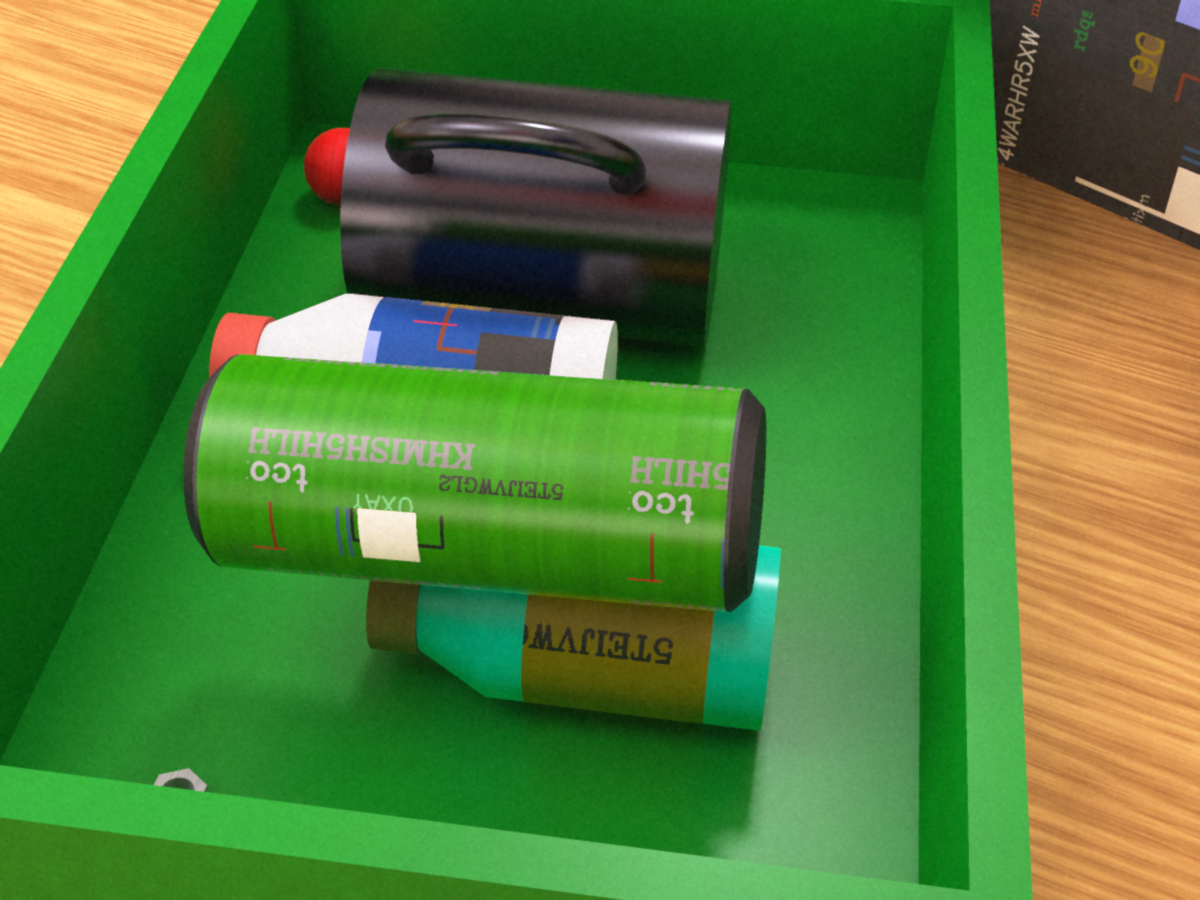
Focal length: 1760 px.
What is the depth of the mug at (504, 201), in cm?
53.6
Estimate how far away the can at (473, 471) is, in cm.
41.8
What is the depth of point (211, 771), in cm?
45.2
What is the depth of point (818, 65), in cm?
62.8
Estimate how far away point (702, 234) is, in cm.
52.6
